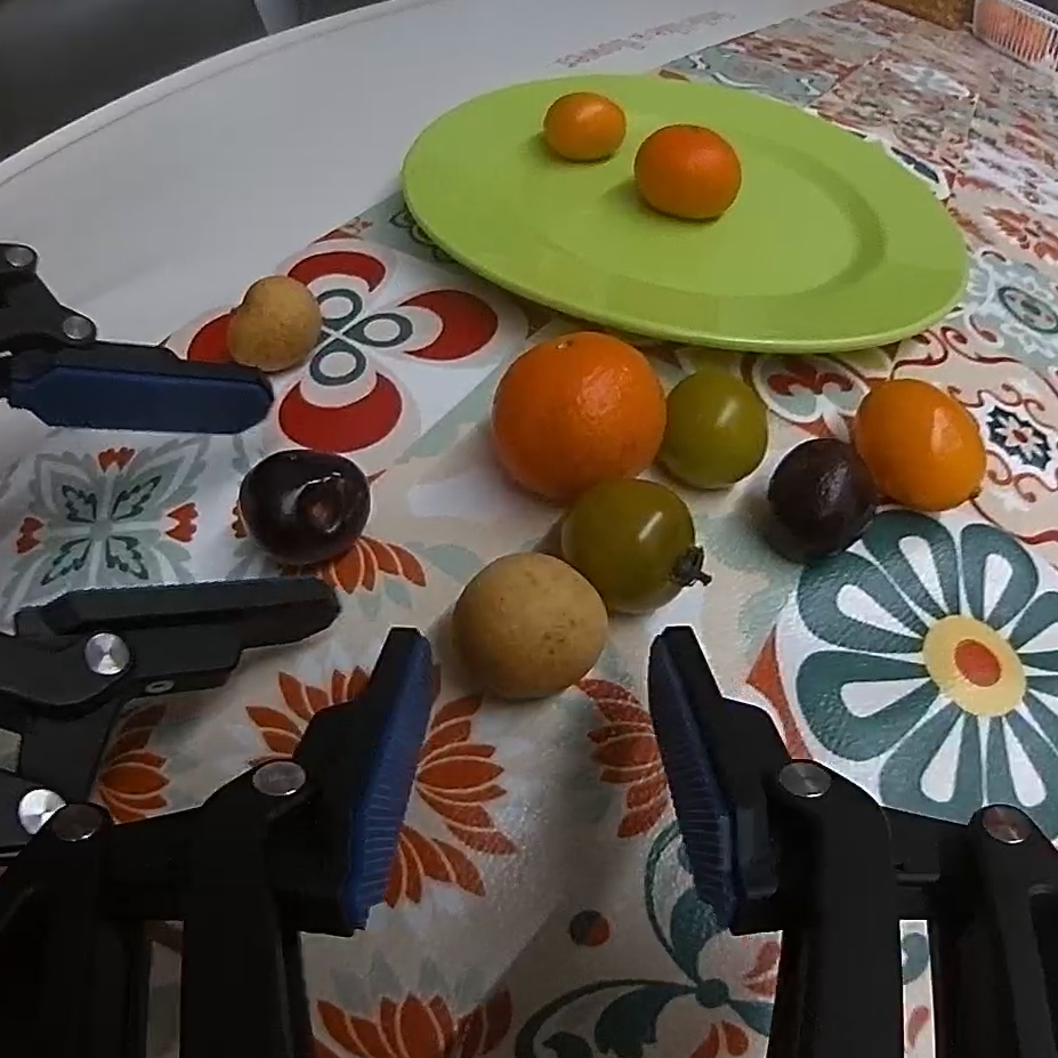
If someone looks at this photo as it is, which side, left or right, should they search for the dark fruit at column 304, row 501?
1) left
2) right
1) left
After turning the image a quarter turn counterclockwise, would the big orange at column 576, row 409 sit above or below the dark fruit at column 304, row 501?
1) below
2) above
2) above
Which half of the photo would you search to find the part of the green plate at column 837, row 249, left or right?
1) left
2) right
2) right
